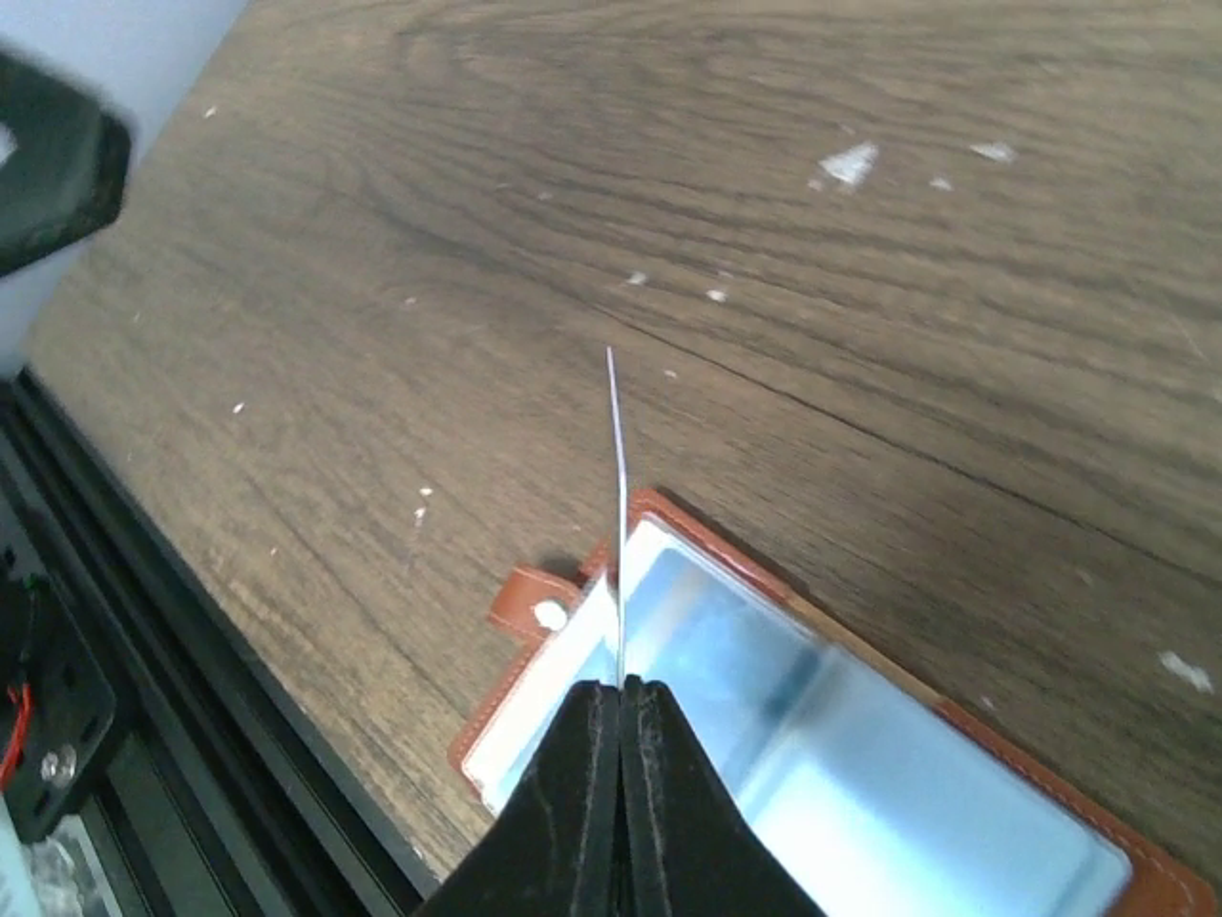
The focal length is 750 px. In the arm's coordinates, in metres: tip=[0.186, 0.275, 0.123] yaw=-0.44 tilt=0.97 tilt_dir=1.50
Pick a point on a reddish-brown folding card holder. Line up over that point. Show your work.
Reddish-brown folding card holder: pixel (1156, 874)
Spot straight below the gripper: (815, 764)
Offset right in the picture ~ 0.063 m
Offset up in the picture ~ -0.020 m
Picture right, in the arm's axes = (cos(yaw), sin(yaw)) = (cos(-0.44), sin(-0.44)) = (0.905, -0.426)
Picture up, in the arm's axes = (-sin(yaw), cos(yaw)) = (0.426, 0.905)
Move = offset right * picture right + offset up * picture up = 0.063 * (0.905, -0.426) + (-0.020) * (0.426, 0.905) = (0.048, -0.045) m
Target = tip + move = (0.186, 0.275) + (0.048, -0.045) = (0.234, 0.230) m
Distance to move = sqrt(0.048**2 + (-0.045)**2) = 0.066 m
Lined up before moving (within 0.02 m)? 0.066 >= 0.02, so no
